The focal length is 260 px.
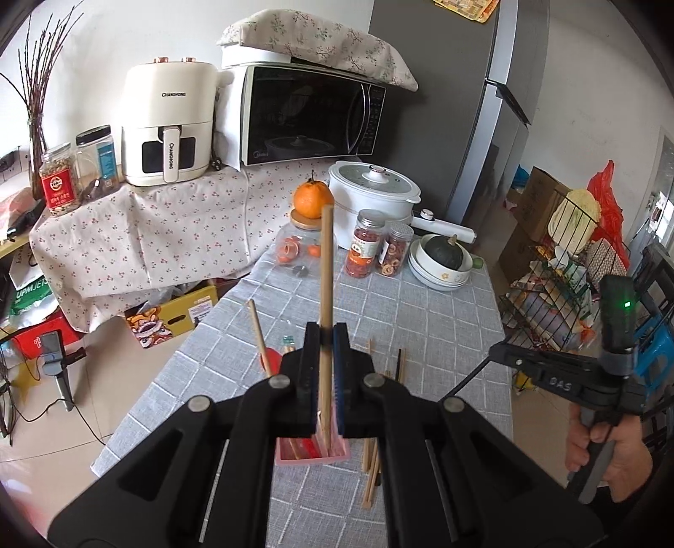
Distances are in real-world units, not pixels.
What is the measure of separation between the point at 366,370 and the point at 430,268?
20.84 inches

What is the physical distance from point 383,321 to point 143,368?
639 mm

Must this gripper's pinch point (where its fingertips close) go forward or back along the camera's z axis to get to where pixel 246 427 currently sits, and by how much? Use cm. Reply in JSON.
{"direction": "back", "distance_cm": 7.5}

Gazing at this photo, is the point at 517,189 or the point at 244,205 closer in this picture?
the point at 244,205

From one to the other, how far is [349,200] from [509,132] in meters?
0.788

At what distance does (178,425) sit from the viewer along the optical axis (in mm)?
52

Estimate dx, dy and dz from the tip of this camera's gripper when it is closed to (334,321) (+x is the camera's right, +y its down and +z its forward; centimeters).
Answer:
(1.7, 6.8, 34.3)

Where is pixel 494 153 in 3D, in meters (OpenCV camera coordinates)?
(0.603, -0.399, 0.716)

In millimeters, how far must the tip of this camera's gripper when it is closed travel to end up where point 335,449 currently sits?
214

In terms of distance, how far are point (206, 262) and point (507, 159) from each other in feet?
4.134

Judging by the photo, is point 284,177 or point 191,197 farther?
point 284,177

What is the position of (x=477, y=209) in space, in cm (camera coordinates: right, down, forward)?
(62.4, -22.9, 91.2)

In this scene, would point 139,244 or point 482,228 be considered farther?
point 482,228

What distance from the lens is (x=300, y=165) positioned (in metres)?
0.698

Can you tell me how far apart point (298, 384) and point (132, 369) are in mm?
736

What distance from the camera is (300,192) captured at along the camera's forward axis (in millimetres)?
478

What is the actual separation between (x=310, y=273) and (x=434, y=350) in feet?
1.007

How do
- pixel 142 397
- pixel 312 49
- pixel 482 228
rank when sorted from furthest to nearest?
pixel 482 228 > pixel 312 49 > pixel 142 397

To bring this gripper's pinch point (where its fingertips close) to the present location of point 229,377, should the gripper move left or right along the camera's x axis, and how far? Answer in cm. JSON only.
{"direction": "left", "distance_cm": 14.6}

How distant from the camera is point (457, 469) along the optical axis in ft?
0.133

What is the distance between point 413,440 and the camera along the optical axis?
0.051 meters

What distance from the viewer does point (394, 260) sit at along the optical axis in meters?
0.582

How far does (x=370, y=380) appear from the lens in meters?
0.076

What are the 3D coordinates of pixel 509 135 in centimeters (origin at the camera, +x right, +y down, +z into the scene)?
(73.5, -51.9, 74.2)

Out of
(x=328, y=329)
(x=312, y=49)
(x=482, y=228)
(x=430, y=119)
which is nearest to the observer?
(x=328, y=329)

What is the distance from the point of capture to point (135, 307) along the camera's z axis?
1.767 ft

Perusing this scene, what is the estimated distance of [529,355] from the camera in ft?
0.546
